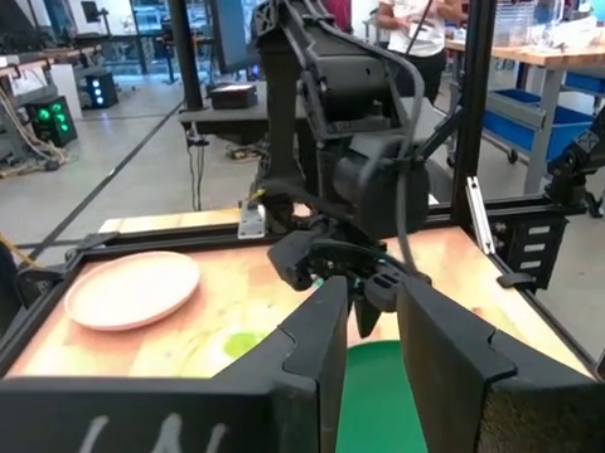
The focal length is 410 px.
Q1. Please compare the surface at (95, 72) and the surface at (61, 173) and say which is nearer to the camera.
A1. The surface at (61, 173)

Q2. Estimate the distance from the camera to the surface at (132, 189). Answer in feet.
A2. About 10.5 feet

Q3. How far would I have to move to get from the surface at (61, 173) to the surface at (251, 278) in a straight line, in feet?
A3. About 11.8 feet

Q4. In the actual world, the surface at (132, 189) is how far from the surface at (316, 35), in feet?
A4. About 10.2 feet

